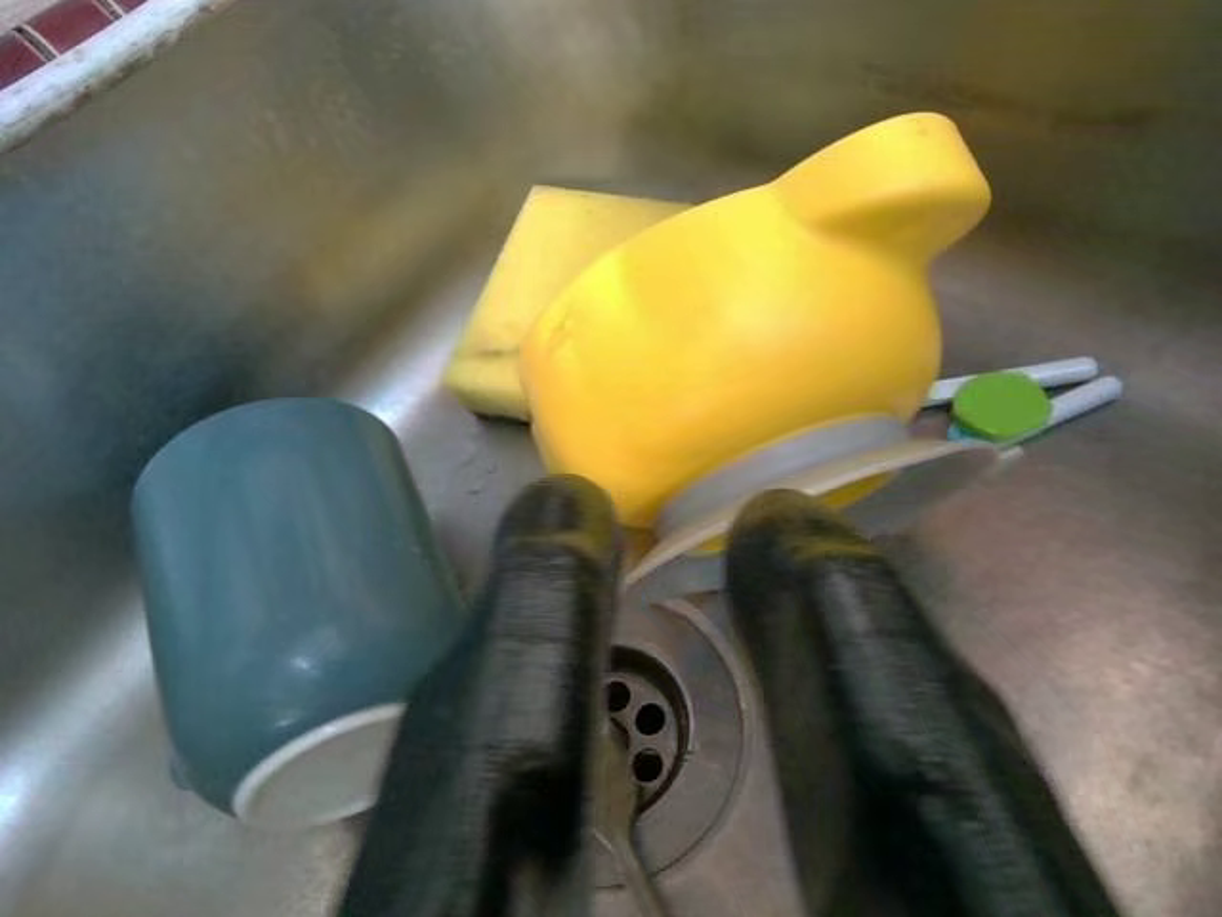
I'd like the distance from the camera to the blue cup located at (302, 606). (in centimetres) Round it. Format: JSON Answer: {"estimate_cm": 18}
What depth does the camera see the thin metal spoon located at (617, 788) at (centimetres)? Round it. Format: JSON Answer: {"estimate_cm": 20}
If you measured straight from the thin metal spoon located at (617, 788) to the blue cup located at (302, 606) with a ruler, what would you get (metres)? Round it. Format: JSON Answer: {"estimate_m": 0.09}
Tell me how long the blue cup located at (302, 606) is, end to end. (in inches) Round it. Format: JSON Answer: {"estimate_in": 4}
